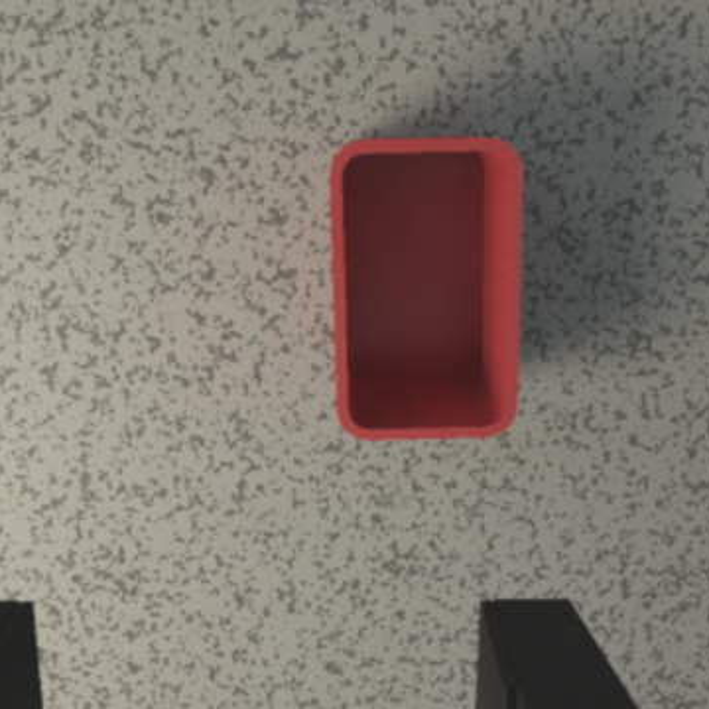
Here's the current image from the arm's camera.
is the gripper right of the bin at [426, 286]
no
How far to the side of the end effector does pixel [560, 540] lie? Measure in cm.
right: 9.9
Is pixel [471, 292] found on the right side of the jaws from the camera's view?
yes
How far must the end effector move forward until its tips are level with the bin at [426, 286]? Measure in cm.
25.0
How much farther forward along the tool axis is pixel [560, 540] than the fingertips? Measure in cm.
25.2
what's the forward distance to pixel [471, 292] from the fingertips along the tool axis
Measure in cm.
25.0
